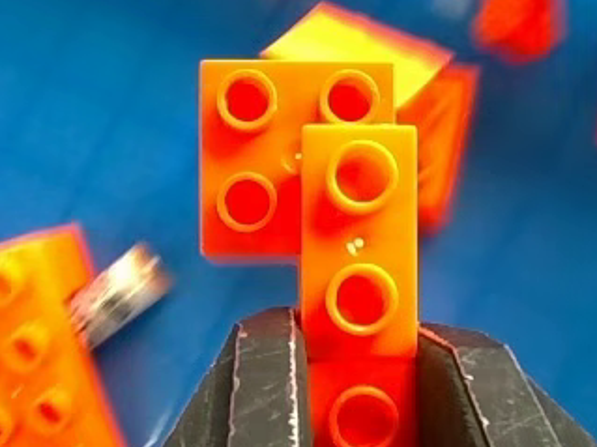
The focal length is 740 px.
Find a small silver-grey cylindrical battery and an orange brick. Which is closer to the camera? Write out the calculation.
Small silver-grey cylindrical battery: at (133, 281), depth ≈ 16.8 cm
Orange brick: at (259, 103), depth ≈ 11.4 cm
Comparison: 11.4 < 16.8
Answer: orange brick
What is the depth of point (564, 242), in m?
0.16
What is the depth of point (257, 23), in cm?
18.2
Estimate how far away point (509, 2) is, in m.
0.16
